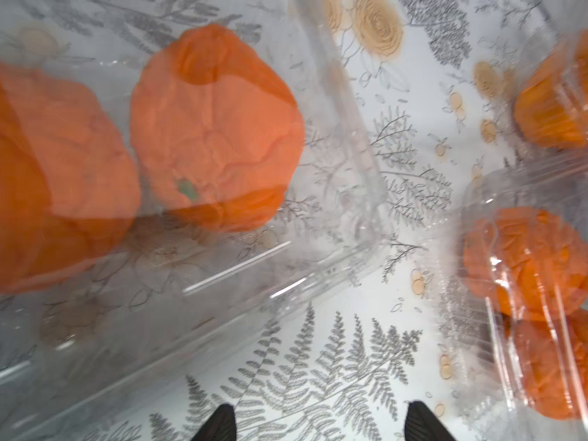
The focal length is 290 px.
Tell me how far into the scene the container at x=54, y=348 sits, measured from the camera. Report lengths in cm. Leave out the unit. 11.3
how much left or right till im lined up with the container at x=54, y=348
Report lengths in cm. left 10.4
I'd like to know the vertical offset, gripper frame, from my fingers' line to the container at x=54, y=348. Report lengths in cm. up 0.5
